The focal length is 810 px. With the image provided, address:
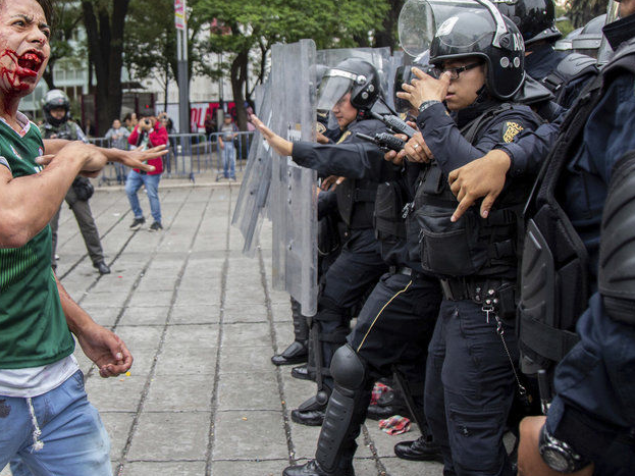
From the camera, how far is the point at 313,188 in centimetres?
448

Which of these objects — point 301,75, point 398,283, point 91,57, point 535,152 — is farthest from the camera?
point 91,57

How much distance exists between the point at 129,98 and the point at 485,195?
3172cm

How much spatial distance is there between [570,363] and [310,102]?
9.85ft

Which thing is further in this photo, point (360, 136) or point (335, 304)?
point (335, 304)

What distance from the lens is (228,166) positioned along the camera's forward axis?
17.5m

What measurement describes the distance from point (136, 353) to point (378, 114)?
276 centimetres

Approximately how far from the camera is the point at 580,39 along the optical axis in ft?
18.9

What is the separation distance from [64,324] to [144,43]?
3242 centimetres

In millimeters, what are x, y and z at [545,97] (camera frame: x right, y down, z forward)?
(1017, -626, 3605)

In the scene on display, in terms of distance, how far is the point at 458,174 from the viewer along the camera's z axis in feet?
9.39

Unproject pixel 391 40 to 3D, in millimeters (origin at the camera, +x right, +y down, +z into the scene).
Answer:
(2086, -5530, 22807)

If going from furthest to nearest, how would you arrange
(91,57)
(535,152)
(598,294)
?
(91,57) → (535,152) → (598,294)

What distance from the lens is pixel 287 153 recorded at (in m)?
4.19

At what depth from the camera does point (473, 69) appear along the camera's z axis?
3275mm

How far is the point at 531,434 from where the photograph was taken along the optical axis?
1.73 m

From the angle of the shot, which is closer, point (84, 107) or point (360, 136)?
point (360, 136)

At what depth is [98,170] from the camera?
7.75ft

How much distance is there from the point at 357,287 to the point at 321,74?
1.57 metres

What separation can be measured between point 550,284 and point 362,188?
2.94 m

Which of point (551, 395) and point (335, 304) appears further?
point (335, 304)

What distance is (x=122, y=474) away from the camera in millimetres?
3983

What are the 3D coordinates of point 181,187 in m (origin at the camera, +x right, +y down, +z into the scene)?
(-2.76, -1.03, 16.61)
